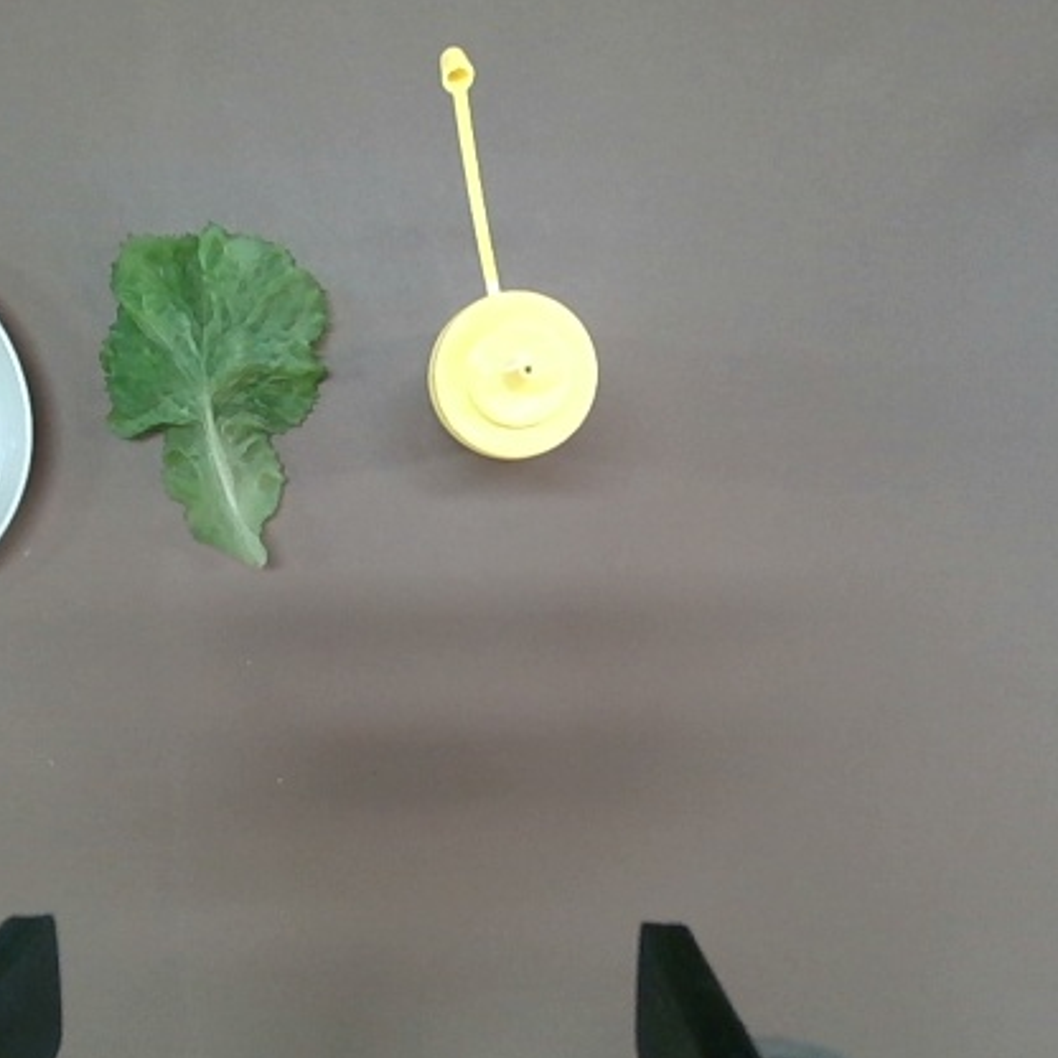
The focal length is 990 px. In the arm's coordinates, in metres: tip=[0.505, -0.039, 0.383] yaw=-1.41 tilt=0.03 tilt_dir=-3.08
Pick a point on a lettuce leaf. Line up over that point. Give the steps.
Lettuce leaf: at (217, 362)
Spot straight below the gripper: (399, 593)
Error right in the image ≈ -0.091 m
Error up in the image ≈ 0.124 m
Image right, in the arm's axes = (cos(yaw), sin(yaw)) = (cos(-1.41), sin(-1.41)) = (0.160, -0.987)
Image up, in the arm's axes = (-sin(yaw), cos(yaw)) = (0.987, 0.160)
Move = error right × image right + error up × image up = -0.091 × (0.160, -0.987) + 0.124 × (0.987, 0.160) = (0.108, 0.110) m
Target = tip + move = (0.505, -0.039) + (0.108, 0.110) = (0.613, 0.071) m
Length of the move = √(0.108² + 0.110²) = 0.154 m
Lined up before the move (within 0.02 m)? 0.154 ≥ 0.02, so no
